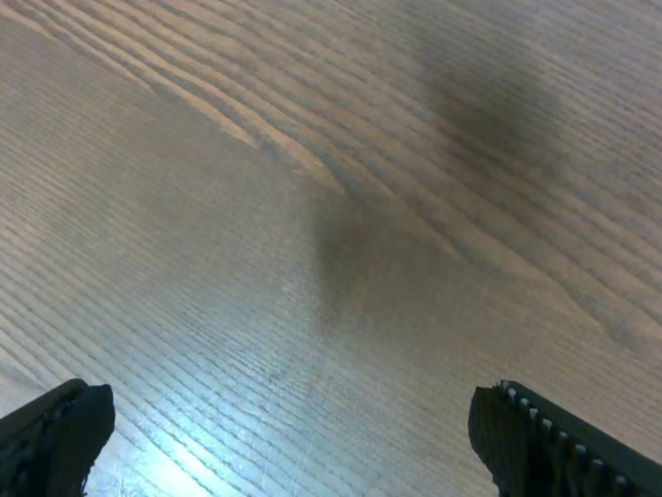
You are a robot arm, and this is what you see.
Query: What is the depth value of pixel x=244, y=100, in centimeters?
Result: ~27 centimeters
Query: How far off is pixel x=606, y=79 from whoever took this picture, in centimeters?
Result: ~28 centimeters
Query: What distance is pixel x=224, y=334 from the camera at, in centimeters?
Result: ~25 centimeters
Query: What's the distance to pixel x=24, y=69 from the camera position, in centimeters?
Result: ~27 centimeters
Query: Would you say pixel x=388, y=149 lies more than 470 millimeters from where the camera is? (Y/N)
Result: N
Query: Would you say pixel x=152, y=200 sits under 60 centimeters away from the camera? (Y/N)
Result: Y
